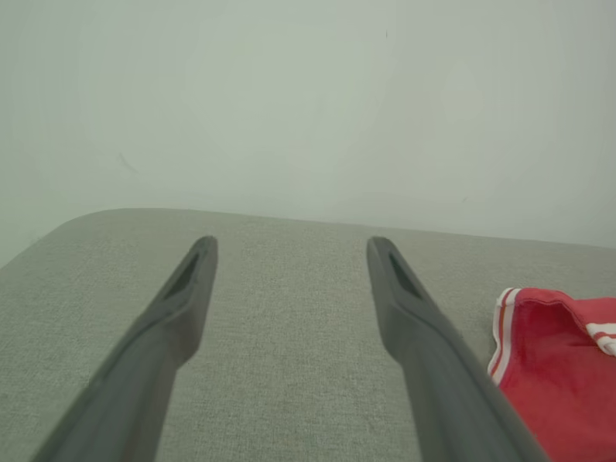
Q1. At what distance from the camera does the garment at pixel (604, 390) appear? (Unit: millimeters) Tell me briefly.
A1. 217 mm.

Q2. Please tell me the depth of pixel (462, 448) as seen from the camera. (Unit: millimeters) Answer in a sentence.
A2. That's 60 mm.

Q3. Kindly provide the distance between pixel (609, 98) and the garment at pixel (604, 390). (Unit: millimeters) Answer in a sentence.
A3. The distance is about 542 mm.

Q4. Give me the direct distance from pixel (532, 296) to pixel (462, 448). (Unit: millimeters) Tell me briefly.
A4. About 250 mm apart.

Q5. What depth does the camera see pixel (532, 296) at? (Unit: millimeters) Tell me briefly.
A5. 271 mm, roughly.

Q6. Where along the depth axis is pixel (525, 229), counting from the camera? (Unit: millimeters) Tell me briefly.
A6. 655 mm or so.

